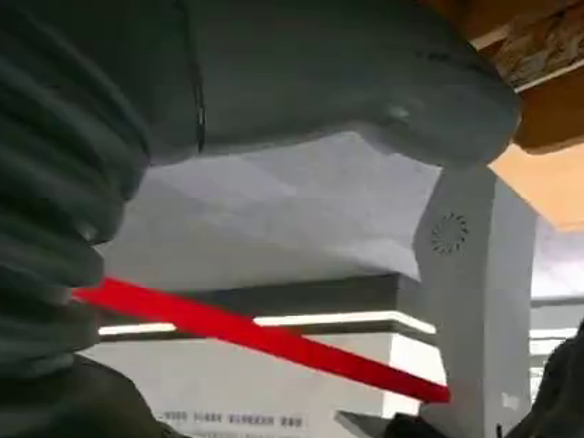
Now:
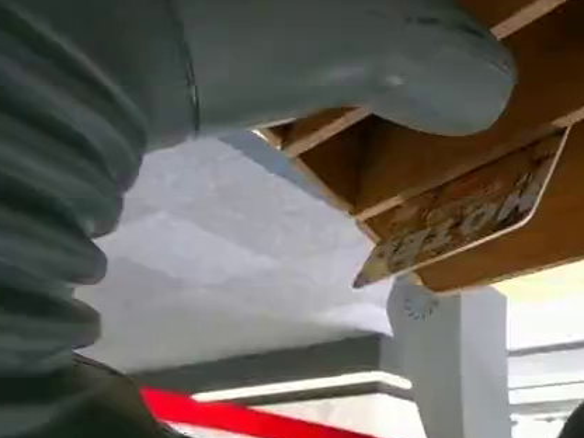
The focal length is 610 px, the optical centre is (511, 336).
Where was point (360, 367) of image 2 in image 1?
[377, 305]
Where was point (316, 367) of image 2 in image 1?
[333, 301]
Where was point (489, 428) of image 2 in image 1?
[507, 369]
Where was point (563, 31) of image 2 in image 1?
out of view
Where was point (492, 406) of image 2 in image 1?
[511, 347]
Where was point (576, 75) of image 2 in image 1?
out of view
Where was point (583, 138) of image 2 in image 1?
out of view
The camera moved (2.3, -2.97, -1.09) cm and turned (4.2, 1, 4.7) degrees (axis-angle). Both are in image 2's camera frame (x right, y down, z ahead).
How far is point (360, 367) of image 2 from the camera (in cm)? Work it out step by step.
Same point in image 1: (377, 305)
Lens distortion: small
Corrected for the turn = (377, 305) rotated by (-4.2, -1, -4.7) degrees = (366, 361)
Parallax in x = 366 − 360 = 6 px, too small to triangulate
Estimated depth ≈ 275.6 cm
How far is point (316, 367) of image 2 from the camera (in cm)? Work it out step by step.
Same point in image 1: (333, 301)
Lens distortion: small
Corrected for the turn = (333, 301) rotated by (-4.2, -1, -4.7) degrees = (321, 361)
Parallax in y = 361 − 367 = -6 px, too small to triangulate
Estimated depth ≈ 279.7 cm
